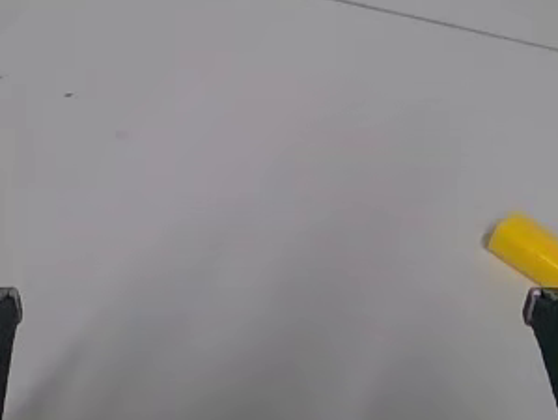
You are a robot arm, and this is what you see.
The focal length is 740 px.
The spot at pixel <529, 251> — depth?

8.2 inches

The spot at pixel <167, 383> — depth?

6.7 inches

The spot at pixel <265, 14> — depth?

12.6 inches

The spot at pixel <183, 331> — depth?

7.2 inches

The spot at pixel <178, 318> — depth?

7.3 inches

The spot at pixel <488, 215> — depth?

9.1 inches

